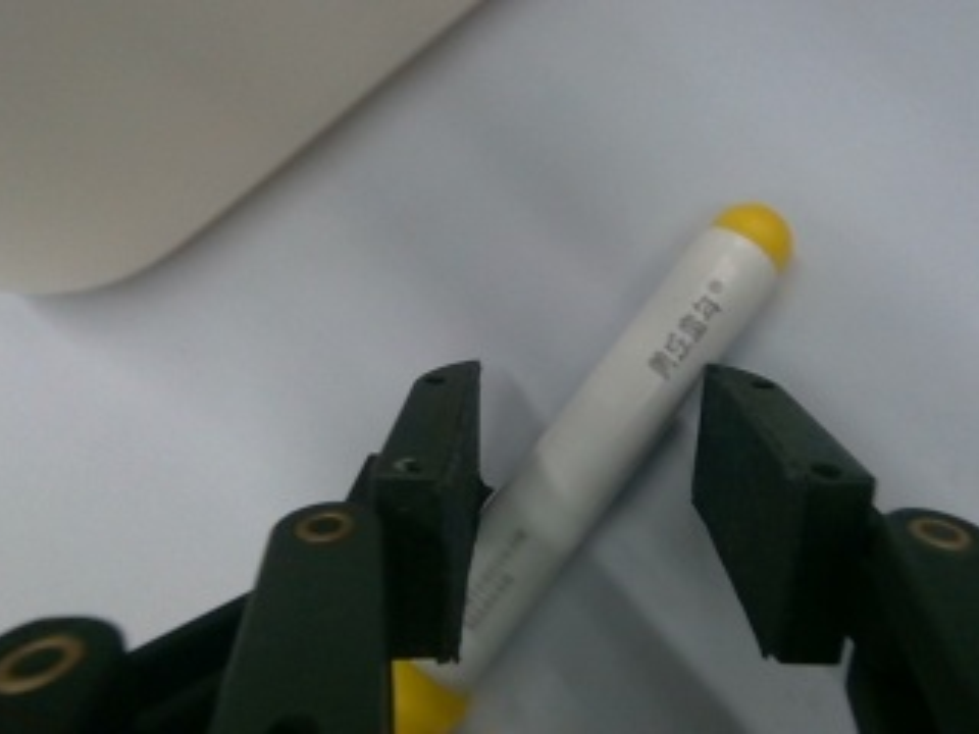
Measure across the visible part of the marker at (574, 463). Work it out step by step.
Actual size: about 1.4 cm
Edge pixels: (538, 437), (612, 491)
Size in pixels = sqrt((612 - 538)^2 + (491 - 437)^2) = 92 px
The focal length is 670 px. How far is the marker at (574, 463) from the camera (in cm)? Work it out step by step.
Depth = focal length * actual size / size in pixels = 670 * 1.4 / 92 = 10.2 cm
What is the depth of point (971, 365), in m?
0.113
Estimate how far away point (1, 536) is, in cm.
11.3
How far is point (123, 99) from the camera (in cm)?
8.8
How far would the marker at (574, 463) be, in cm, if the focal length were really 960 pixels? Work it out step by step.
Depth = focal length * actual size / size in pixels = 960 * 1.4 / 92 = 14.6 cm
